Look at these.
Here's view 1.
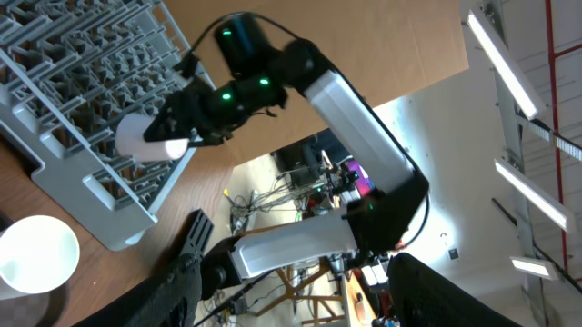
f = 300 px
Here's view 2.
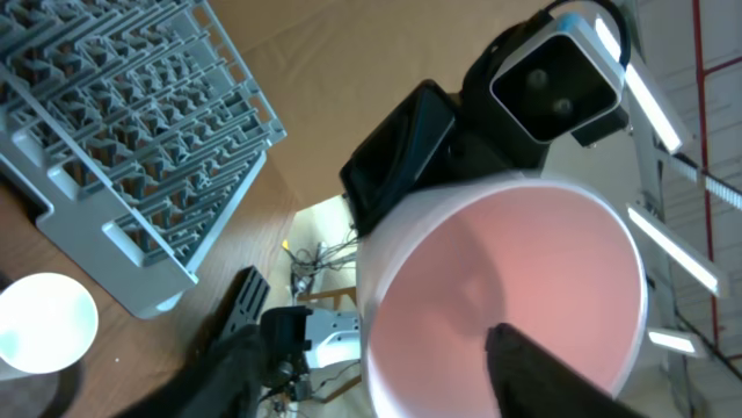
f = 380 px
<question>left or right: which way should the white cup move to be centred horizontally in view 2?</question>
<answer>right</answer>
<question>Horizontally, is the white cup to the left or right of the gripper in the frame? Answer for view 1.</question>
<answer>left</answer>
